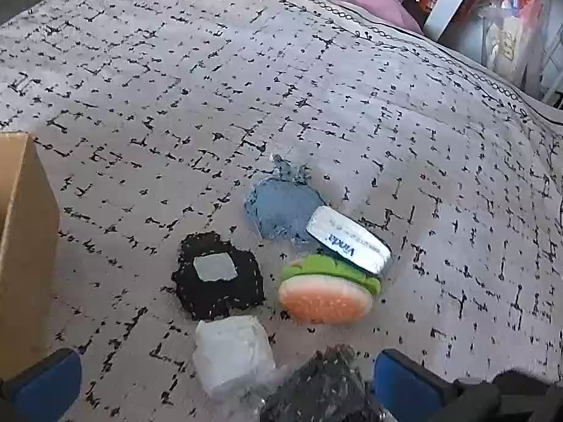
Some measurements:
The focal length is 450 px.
If the wrist rolled 180 degrees so the camera is upside down, would the white packet at (x=235, y=356) show up to the right or left of the black wrapped packet at (x=326, y=399)? right
If the items were listed from top to bottom as they appear in the image, would the Vinda tissue pack come after the white packet at (x=235, y=356)? no
After a horizontal flip of the picture, which one should I tell a viewer is the leftmost, the Vinda tissue pack or the white packet at (x=235, y=356)? the Vinda tissue pack
